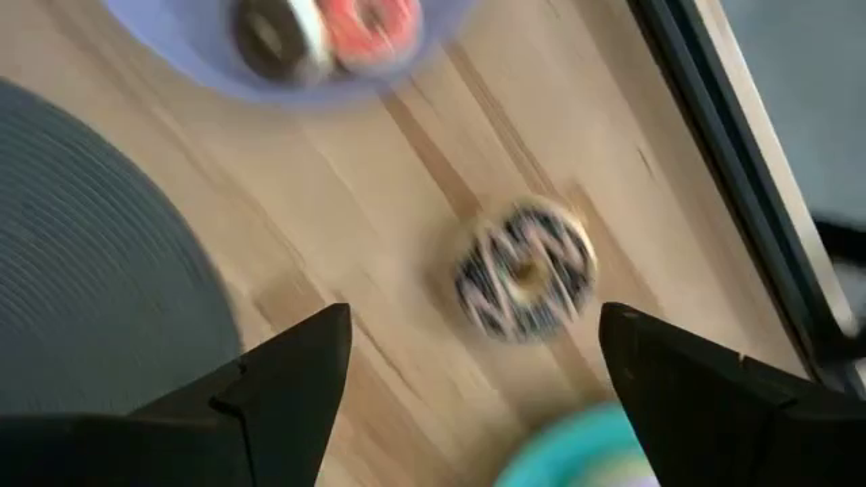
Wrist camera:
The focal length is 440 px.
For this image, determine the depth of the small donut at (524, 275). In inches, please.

approximately 9.6 in

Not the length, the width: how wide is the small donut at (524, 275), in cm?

approximately 7.8 cm

